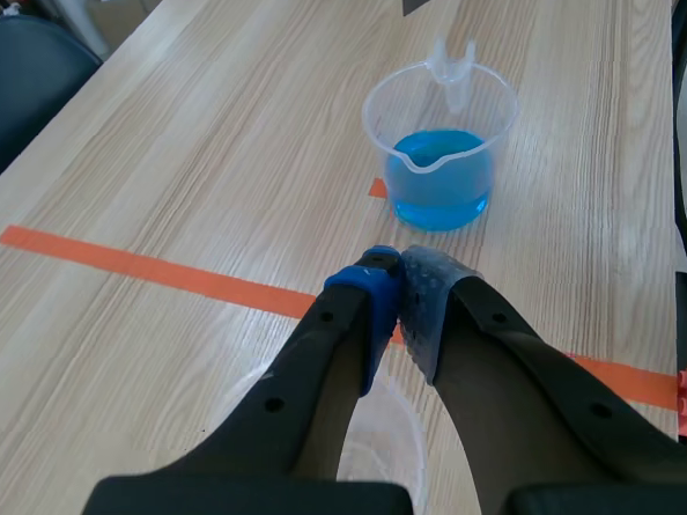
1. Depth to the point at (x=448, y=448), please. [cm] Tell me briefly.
The distance from the camera to the point at (x=448, y=448) is 24.9 centimetres.
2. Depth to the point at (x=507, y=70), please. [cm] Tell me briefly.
The distance from the camera to the point at (x=507, y=70) is 42.7 centimetres.
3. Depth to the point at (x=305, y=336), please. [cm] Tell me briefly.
The distance from the camera to the point at (x=305, y=336) is 7.6 centimetres.
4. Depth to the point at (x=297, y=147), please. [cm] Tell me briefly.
The distance from the camera to the point at (x=297, y=147) is 41.6 centimetres.
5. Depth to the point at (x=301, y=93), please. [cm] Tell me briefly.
The distance from the camera to the point at (x=301, y=93) is 46.3 centimetres.
